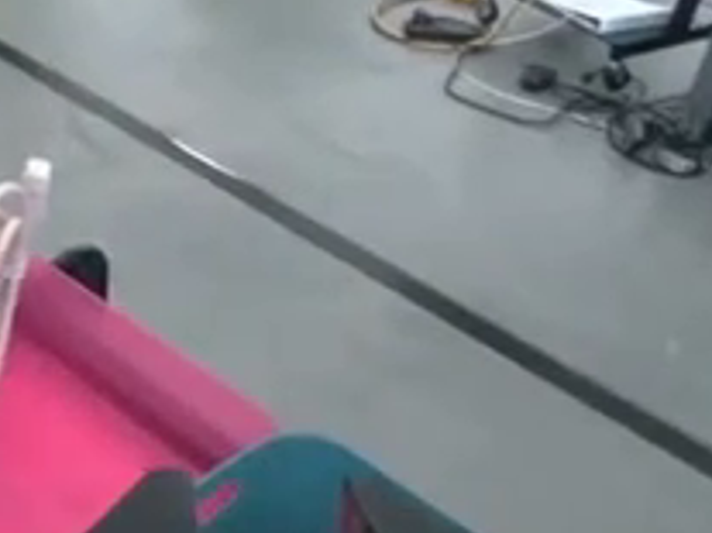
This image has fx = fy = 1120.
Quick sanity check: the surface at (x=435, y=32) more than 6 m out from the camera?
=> no
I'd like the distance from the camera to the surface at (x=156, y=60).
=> about 3.26 m
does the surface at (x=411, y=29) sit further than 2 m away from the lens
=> yes
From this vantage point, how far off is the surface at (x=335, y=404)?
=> about 2.16 m
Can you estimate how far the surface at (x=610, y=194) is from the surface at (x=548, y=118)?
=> about 0.41 m
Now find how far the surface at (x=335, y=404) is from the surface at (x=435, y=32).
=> about 1.87 m
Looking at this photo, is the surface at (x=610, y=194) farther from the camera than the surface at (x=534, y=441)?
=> yes
